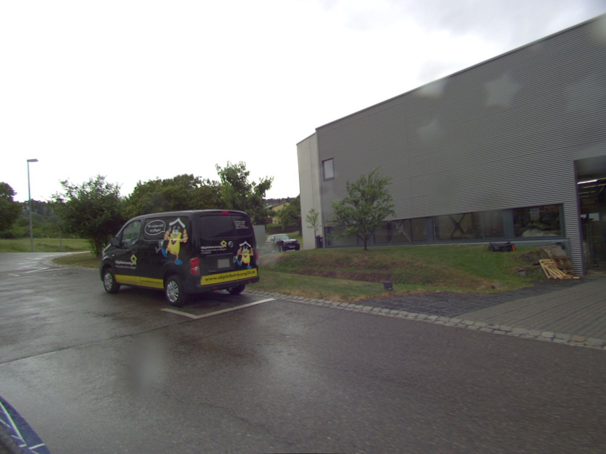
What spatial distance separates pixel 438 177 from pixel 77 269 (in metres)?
16.8

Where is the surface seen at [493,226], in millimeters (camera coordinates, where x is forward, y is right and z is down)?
(32782, 16578, -2)

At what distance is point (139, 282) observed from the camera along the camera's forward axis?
808 centimetres

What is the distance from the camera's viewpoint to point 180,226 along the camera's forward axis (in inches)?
288

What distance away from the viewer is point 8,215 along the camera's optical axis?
36124 millimetres

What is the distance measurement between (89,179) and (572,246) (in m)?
21.4

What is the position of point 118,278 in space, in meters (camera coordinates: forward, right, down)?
(8.64, -4.19, 1.14)

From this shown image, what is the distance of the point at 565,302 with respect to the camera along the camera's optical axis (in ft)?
24.5

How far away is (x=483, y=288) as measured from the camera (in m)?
9.58

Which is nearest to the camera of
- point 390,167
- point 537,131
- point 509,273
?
point 509,273

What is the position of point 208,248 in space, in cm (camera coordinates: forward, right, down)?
(703, -176, 39)

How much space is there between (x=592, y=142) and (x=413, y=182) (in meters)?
7.91

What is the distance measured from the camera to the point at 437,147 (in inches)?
755

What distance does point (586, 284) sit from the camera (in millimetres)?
10902

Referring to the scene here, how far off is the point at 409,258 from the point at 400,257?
0.44m

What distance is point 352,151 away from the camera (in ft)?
77.6

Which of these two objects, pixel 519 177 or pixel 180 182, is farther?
pixel 519 177

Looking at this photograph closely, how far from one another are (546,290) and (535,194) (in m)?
7.88

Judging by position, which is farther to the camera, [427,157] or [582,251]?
[427,157]

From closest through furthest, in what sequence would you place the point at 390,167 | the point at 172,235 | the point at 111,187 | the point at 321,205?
the point at 172,235, the point at 111,187, the point at 390,167, the point at 321,205

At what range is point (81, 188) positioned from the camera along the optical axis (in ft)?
61.1

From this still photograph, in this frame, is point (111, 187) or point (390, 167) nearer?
point (111, 187)

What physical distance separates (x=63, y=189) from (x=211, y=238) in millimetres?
14756
